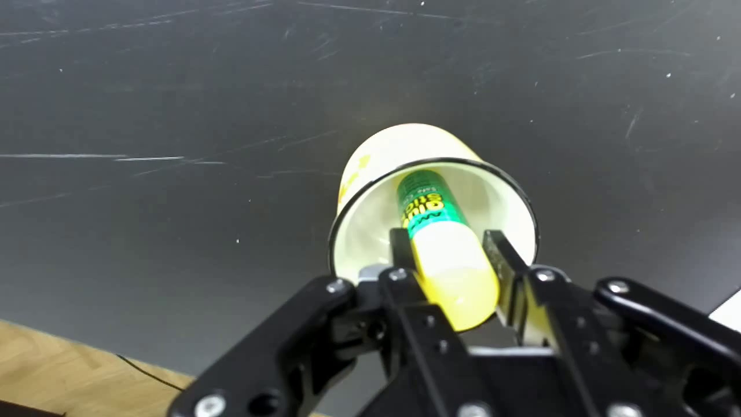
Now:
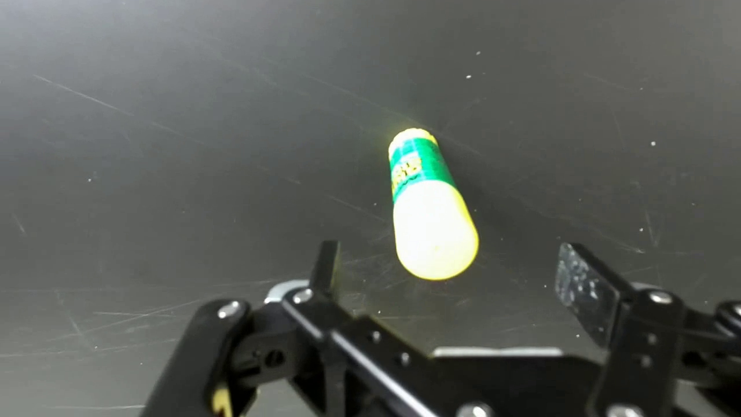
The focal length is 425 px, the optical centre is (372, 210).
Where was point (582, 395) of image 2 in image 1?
on the gripper
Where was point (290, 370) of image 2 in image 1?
on the gripper
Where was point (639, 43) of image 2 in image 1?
out of view
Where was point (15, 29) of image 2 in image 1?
out of view
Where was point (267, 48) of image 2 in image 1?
out of view
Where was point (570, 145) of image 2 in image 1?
out of view
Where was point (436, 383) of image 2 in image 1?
on the gripper
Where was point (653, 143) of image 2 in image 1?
out of view
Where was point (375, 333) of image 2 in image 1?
on the gripper
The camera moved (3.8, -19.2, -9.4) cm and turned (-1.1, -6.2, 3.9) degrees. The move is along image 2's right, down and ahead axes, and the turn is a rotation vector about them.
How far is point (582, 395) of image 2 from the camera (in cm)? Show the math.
Match in image 1: it moves with the camera, so can't triangulate
Depth by eye: about 8.4 cm
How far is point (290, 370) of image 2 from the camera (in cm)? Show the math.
Match in image 1: it moves with the camera, so can't triangulate
Depth by eye: about 11.5 cm
